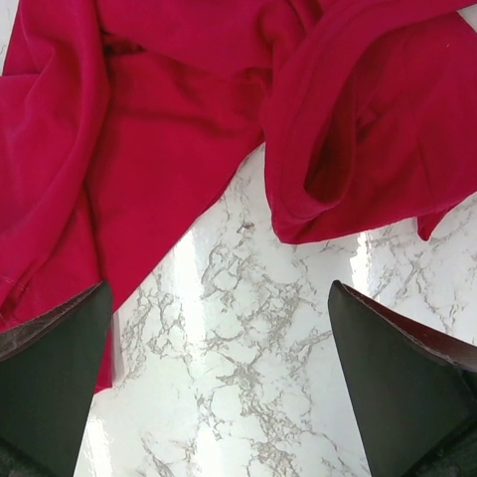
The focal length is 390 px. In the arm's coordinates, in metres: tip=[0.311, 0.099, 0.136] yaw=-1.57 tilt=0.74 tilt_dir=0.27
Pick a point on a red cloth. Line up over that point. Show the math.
Red cloth: at (129, 106)
Where the gripper would land: (263, 241)
Error right in the image ≈ -0.087 m
Error up in the image ≈ 0.091 m
Image right, in the arm's axes = (cos(yaw), sin(yaw)) = (cos(-1.57), sin(-1.57)) = (0.001, -1.000)
Image up, in the arm's axes = (-sin(yaw), cos(yaw)) = (1.000, 0.001)
Move = error right · image right + error up · image up = -0.087 · (0.001, -1.000) + 0.091 · (1.000, 0.001) = (0.091, 0.087) m
Target = tip + move = (0.311, 0.099) + (0.091, 0.087) = (0.402, 0.186) m
Distance to move = √(0.091² + 0.087²) = 0.126 m
Lined up already (within 0.02 m)? 0.126 ≥ 0.02, so no
